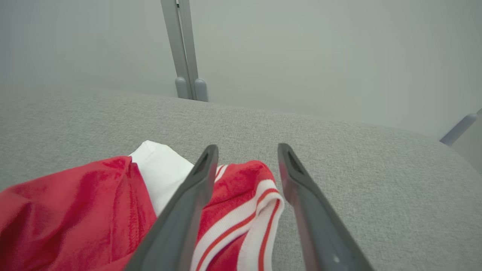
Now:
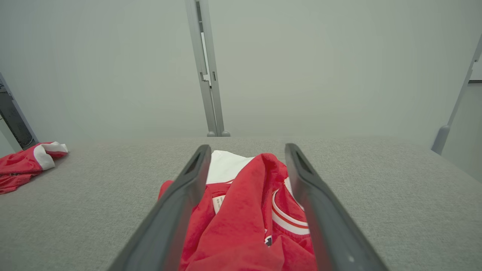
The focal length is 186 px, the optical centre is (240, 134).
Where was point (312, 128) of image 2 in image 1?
[314, 90]
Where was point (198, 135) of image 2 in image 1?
[163, 79]
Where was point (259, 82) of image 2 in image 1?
[253, 11]
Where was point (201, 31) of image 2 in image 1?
out of view
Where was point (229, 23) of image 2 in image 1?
out of view
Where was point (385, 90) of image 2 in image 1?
[426, 55]
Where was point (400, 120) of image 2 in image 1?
[426, 98]
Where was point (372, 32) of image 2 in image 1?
out of view
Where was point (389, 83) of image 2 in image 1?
[437, 47]
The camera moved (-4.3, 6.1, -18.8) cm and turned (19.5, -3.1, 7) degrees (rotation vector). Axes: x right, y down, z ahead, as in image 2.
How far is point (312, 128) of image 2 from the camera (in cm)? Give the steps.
Same point in image 1: (314, 90)
Lens distortion: small
Corrected for the turn = (314, 90) rotated by (-19.5, 3.1, -7) degrees = (322, 145)
Parallax in y = 145 - 128 = 17 px
Pixels from centre = 145 - 134 = 11 px
Depth = (focal length × move down - pixels from centre × move ahead) / parallax = (186 × 6.1 - 11 × (-18.8)) / 17 = (1134.6 - (-206.8)) / 17 = 1341.4 / 17 = 78.9 cm
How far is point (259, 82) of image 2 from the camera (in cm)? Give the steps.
Same point in image 1: (253, 11)
Lens distortion: small
Corrected for the turn = (253, 11) rotated by (-19.5, 3.1, -7) degrees = (251, 86)
Parallax in x = 251 - 259 = -8 px, too small to triangulate
Depth ≈ 72.6 cm
